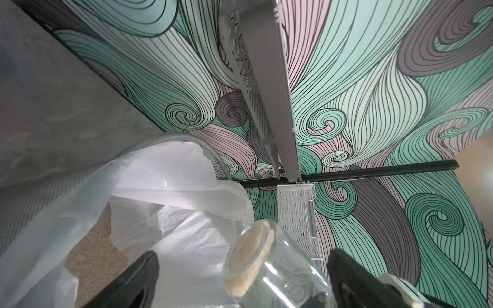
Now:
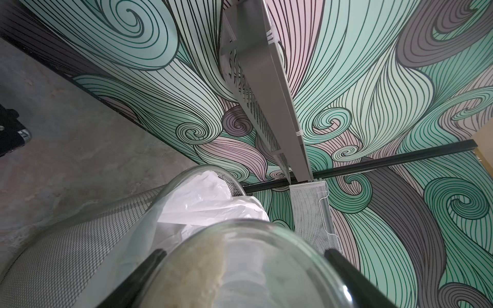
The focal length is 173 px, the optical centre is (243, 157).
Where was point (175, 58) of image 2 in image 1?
[171, 27]
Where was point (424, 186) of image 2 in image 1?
[406, 200]
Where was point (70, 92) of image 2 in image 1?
[48, 45]
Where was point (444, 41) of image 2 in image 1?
[444, 52]
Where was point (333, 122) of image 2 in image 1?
[328, 124]
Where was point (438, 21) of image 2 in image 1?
[441, 31]
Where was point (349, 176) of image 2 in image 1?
[337, 183]
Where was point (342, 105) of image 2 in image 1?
[338, 106]
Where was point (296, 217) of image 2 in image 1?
[280, 217]
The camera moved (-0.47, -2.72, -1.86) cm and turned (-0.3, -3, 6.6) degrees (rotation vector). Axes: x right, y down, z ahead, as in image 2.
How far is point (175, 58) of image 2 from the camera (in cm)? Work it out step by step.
In image 1: (171, 27)
Lens distortion: small, but non-square pixels can throw off triangulation
Depth ≈ 35.2 cm
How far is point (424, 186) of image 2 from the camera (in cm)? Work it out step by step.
In image 1: (406, 200)
Lens distortion: small
Without the rotation = (406, 200) rotated by (0.3, 3, -6.6) degrees = (428, 181)
Shift in y = 181 − 186 = -5 px, too small to triangulate
Depth ≈ 65.6 cm
